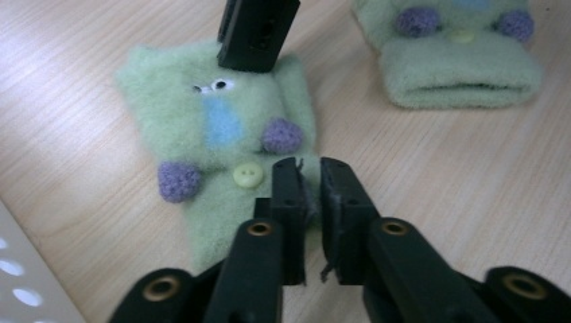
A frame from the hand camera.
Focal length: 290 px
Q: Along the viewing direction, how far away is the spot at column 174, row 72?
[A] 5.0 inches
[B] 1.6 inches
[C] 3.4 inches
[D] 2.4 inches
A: [A] 5.0 inches
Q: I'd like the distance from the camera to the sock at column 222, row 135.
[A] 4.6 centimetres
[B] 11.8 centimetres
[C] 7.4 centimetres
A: [B] 11.8 centimetres
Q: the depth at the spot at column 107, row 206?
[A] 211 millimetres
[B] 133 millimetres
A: [B] 133 millimetres
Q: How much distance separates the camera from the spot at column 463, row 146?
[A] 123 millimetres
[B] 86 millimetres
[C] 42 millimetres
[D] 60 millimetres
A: [A] 123 millimetres
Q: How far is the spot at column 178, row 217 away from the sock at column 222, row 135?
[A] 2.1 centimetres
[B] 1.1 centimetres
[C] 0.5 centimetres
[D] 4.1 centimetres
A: [D] 4.1 centimetres
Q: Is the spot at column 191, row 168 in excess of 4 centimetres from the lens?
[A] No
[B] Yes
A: [B] Yes
